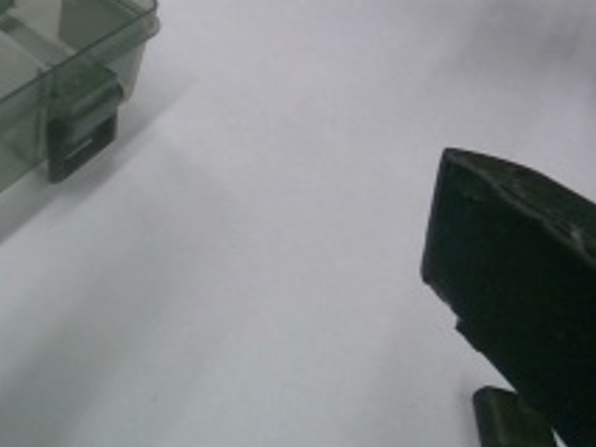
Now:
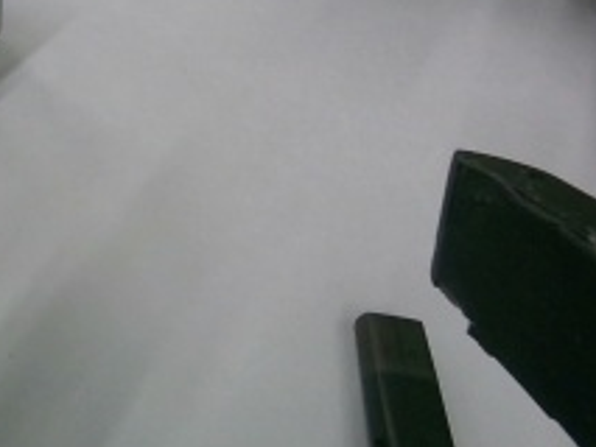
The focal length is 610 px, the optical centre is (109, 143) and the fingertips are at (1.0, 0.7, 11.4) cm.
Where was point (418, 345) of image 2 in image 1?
[540, 423]
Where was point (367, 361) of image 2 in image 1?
[489, 434]
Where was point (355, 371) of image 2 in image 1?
[476, 443]
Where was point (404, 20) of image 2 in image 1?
[501, 103]
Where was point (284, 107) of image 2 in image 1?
[391, 179]
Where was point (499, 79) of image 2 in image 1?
out of view
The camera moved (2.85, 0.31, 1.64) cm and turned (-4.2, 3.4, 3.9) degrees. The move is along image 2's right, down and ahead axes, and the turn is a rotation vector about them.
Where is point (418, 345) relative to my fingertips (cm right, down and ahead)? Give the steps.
In image 1: (540, 423)
Lens distortion: small
With the camera's turn undone = (540, 423) rotated by (4.2, -3.4, -3.9) degrees = (492, 335)
Shift in x = 492 − 418 = 74 px
Pixels from centre = 492 − 109 = 383 px
Depth = (focal length × move right − pixels from centre × move ahead) ÷ shift = (610 × 2.85 − 383 × 1.64) ÷ 74 = (1738.5 − 628.12) ÷ 74 = 1110.38 ÷ 74 = 15.0 cm
Right of the camera = (x − centre x) × depth ÷ focal length = (418 − 109) × 15.0 ÷ 610 = 7.6 cm
Down from the camera = (y − centre y) × depth ÷ focal length = (345 − 143) × 15.0 ÷ 610 = 5.0 cm
From the fingertips = (right, down, depth) − fingertips = (7.6, 5.0, 15.0) − (1.0, 0.7, 11.4) = (6.6, 4.3, 3.6) cm
Between the fingers? no
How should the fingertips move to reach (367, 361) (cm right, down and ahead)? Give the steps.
In image 1: (489, 434)
Lens distortion: small
With the camera's turn undone = (489, 434) rotated by (4.2, -3.4, -3.9) degrees = (446, 349)
Shift in x = 446 − 367 = 79 px
Pixels from centre = 446 − 109 = 337 px
Depth = (focal length × move right − pixels from centre × move ahead) ÷ shift = (610 × 2.85 − 337 × 1.64) ÷ 79 = (1738.5 − 552.68) ÷ 79 = 1185.82 ÷ 79 = 15.0 cm
Right of the camera = (x − centre x) × depth ÷ focal length = (367 − 109) × 15.0 ÷ 610 = 6.3 cm
Down from the camera = (y − centre y) × depth ÷ focal length = (361 − 143) × 15.0 ÷ 610 = 5.4 cm
From the fingertips = (right, down, depth) − fingertips = (6.3, 5.4, 15.0) − (1.0, 0.7, 11.4) = (5.3, 4.7, 3.6) cm
Between the fingers? no
